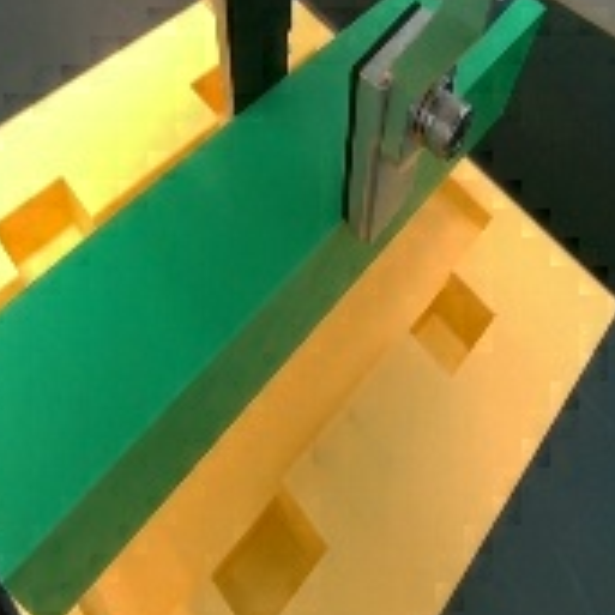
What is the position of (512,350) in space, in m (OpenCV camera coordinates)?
(0.082, 0.013, 0.229)

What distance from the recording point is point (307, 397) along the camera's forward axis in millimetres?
221

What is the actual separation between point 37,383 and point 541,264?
0.693 feet

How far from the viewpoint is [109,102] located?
0.254 m

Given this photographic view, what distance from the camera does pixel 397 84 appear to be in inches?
4.17

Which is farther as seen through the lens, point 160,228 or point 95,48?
point 95,48

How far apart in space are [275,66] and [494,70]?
0.240 ft

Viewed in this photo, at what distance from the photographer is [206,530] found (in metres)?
0.196

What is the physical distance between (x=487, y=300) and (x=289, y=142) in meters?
0.124

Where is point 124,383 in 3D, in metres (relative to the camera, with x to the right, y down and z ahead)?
(-0.037, 0.011, 0.113)

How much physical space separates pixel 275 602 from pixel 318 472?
0.131 ft

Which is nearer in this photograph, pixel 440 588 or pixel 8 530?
pixel 8 530

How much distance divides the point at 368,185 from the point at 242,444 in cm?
11.1

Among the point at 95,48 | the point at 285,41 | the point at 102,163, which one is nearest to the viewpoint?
the point at 285,41

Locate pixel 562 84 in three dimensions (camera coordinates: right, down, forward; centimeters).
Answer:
(13.2, -8.7, 29.0)

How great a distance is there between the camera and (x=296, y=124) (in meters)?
0.151

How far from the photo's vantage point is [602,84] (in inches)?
10.91

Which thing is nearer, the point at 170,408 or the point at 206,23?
the point at 170,408

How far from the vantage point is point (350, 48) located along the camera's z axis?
0.168m

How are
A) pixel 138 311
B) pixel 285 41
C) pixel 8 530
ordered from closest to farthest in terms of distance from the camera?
1. pixel 8 530
2. pixel 138 311
3. pixel 285 41

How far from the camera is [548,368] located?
0.748ft

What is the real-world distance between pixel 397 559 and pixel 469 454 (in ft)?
0.134

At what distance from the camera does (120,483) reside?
0.112m
